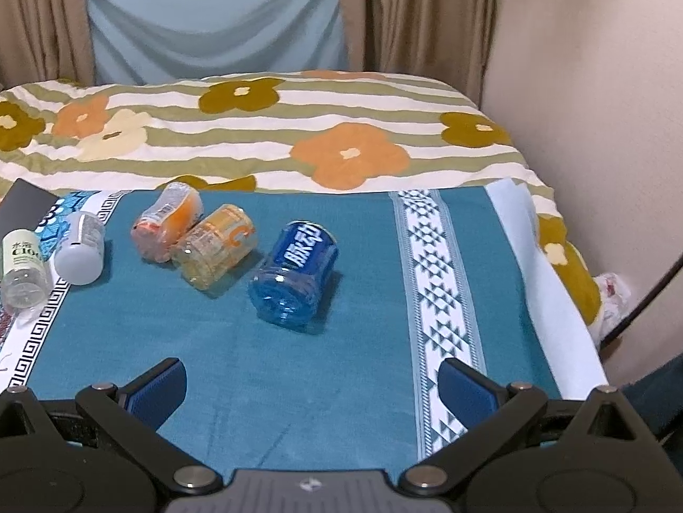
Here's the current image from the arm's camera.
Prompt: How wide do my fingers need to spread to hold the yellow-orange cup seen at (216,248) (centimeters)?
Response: 5.8 cm

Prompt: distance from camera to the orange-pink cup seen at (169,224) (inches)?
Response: 15.9 in

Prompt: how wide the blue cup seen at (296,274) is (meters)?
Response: 0.060 m

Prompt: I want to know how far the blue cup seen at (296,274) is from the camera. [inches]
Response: 13.3 in

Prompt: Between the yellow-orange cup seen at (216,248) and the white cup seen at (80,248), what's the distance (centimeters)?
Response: 15.8 cm

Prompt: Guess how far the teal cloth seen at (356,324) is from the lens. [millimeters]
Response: 370 mm

